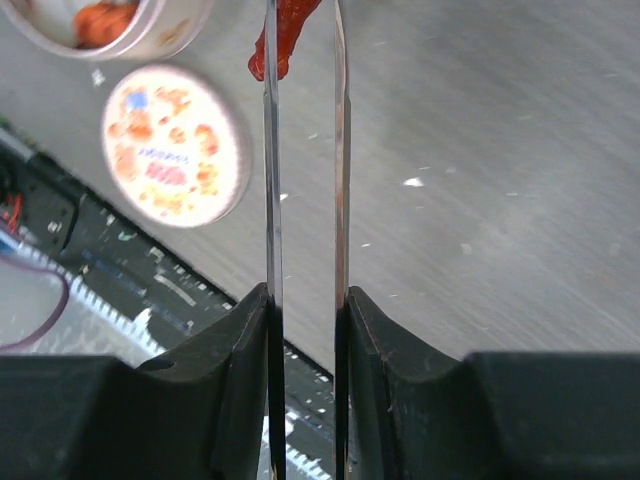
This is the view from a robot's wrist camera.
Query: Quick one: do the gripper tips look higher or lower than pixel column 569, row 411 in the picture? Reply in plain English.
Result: In the picture, the gripper tips appear higher than pixel column 569, row 411.
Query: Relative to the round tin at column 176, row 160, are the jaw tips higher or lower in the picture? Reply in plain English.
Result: In the picture, the jaw tips appear lower than the round tin at column 176, row 160.
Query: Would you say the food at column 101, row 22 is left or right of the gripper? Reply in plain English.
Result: Left.
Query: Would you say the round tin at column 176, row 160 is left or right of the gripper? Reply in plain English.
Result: Left, judging by the image.
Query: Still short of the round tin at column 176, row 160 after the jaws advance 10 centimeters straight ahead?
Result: Yes.
